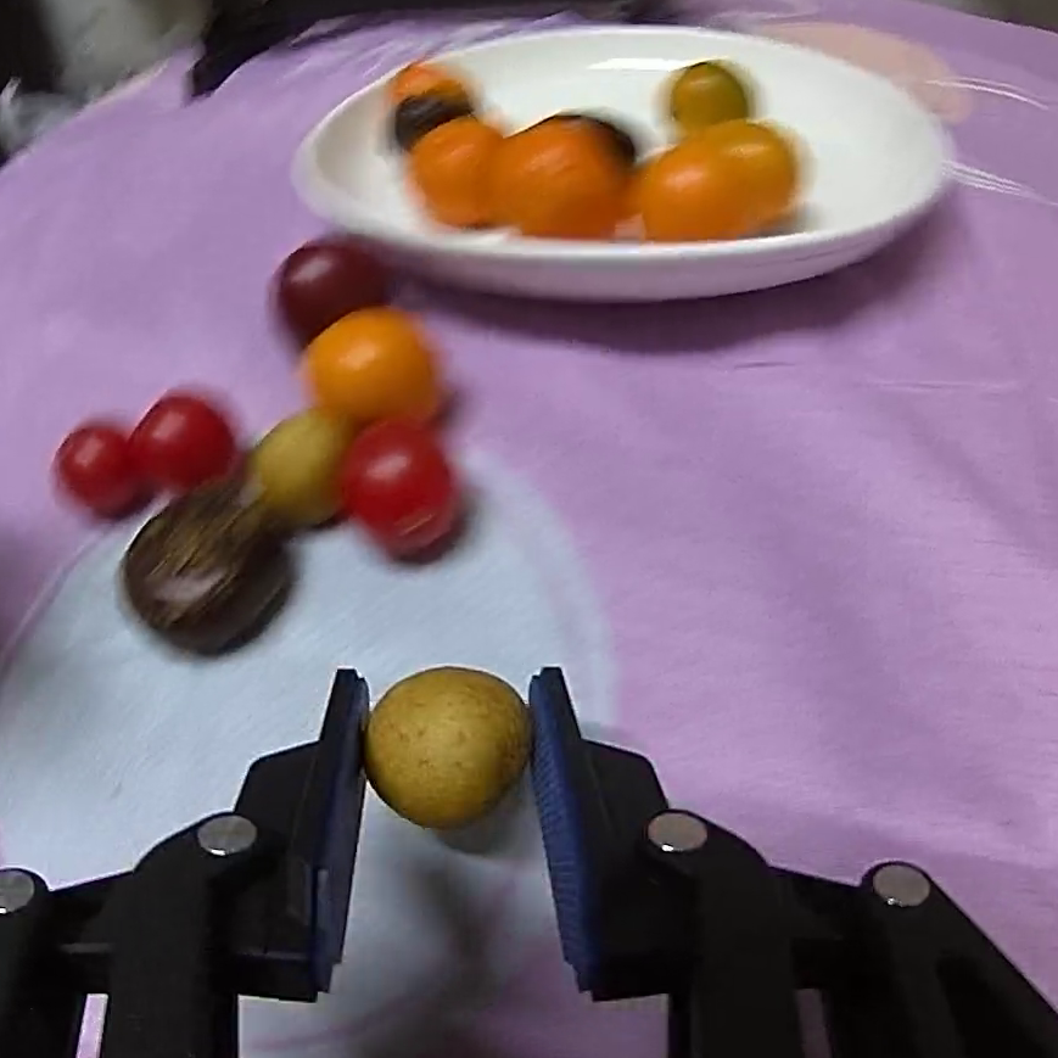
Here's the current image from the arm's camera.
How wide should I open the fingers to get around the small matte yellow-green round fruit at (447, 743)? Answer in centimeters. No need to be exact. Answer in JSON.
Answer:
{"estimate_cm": 2}
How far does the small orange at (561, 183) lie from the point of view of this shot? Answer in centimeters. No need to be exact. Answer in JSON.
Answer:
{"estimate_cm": 20}
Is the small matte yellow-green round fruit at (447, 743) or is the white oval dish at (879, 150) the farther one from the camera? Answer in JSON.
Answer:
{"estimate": "white oval dish"}
